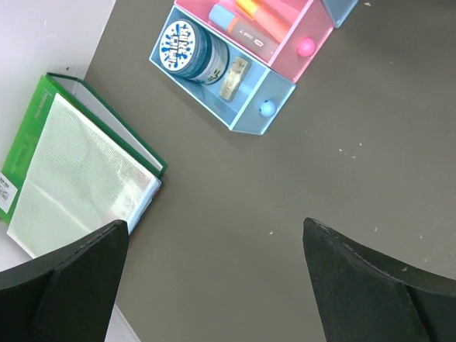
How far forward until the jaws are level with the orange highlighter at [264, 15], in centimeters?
About 30.9 centimeters.
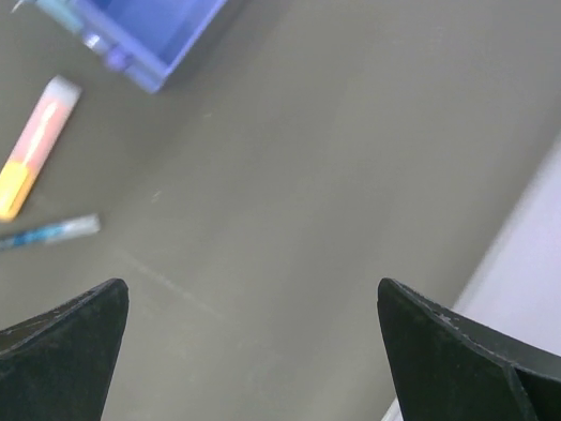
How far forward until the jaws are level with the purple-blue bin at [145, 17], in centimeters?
About 28.2 centimeters.
